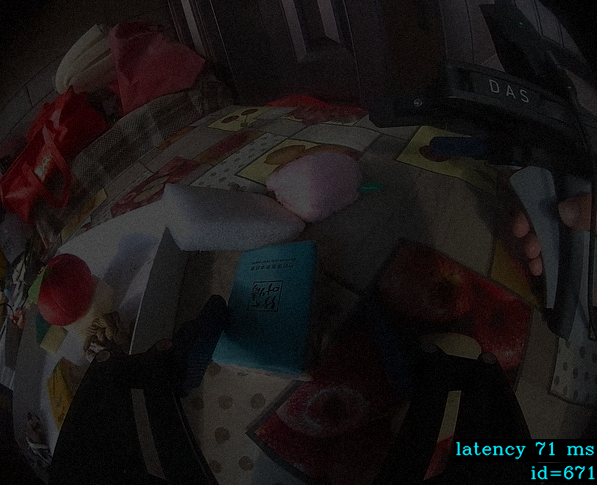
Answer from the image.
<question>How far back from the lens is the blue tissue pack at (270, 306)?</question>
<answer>The blue tissue pack at (270, 306) sits about 11.0 centimeters away.</answer>
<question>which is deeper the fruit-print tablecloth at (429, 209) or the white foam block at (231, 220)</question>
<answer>The fruit-print tablecloth.</answer>
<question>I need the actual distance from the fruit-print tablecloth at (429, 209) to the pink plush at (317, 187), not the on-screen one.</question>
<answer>~9.5 centimeters</answer>
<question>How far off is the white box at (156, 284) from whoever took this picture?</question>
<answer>About 12.7 centimeters from the camera.</answer>
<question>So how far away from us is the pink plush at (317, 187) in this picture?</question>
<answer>16.2 centimeters, roughly.</answer>
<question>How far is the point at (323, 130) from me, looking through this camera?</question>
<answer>It's 29.7 centimeters away.</answer>
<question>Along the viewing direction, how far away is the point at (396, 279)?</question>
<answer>It's about 13.4 centimeters away.</answer>
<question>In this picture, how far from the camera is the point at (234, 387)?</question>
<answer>Roughly 10.8 centimeters.</answer>
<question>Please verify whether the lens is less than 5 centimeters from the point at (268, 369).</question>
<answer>no</answer>
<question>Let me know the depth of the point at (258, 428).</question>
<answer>It's roughly 9.0 centimeters from the lens.</answer>
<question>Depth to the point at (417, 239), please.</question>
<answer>I'd say 15.0 centimeters.</answer>
